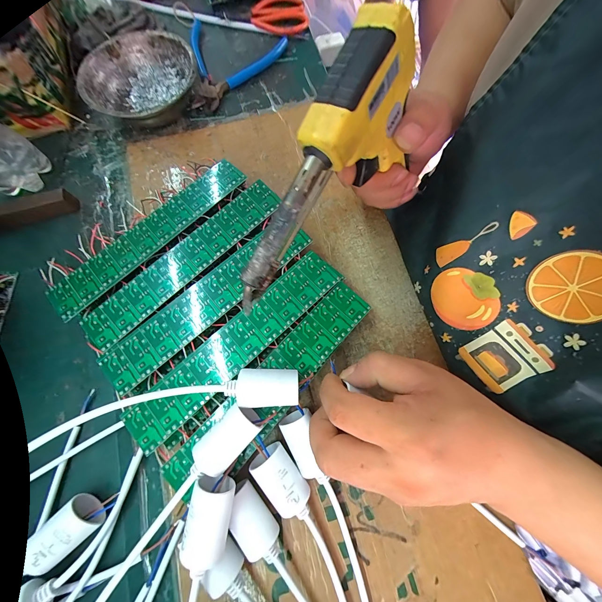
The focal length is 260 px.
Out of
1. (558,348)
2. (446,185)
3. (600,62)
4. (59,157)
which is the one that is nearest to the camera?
(600,62)

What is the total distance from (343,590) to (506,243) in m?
0.280

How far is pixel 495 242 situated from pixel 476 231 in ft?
0.048

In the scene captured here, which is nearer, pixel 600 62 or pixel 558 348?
pixel 600 62

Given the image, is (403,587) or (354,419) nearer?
(354,419)

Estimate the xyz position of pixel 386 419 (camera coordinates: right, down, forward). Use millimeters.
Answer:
(48, 66, 146)

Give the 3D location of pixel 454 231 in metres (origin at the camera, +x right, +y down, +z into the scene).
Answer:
(0.119, -0.054, 0.203)

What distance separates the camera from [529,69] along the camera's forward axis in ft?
0.512

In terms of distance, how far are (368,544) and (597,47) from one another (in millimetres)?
343

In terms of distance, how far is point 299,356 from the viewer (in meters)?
0.215

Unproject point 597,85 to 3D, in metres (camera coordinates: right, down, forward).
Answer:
(0.157, -0.114, 0.139)

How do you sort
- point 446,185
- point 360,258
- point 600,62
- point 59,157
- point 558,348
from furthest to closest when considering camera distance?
1. point 59,157
2. point 360,258
3. point 446,185
4. point 558,348
5. point 600,62

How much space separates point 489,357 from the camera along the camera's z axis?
0.201 meters

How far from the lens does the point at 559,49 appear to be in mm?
145

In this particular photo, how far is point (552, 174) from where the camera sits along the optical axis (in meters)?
0.161

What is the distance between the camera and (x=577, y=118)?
14.7 cm

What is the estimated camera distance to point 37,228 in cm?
27.8

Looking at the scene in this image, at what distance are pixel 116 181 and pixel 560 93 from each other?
0.387 metres

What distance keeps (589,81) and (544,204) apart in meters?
0.062

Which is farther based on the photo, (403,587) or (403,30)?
(403,587)

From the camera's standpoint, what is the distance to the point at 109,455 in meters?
0.228

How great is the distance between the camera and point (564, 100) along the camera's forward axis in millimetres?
148

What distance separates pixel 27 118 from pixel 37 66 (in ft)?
0.182
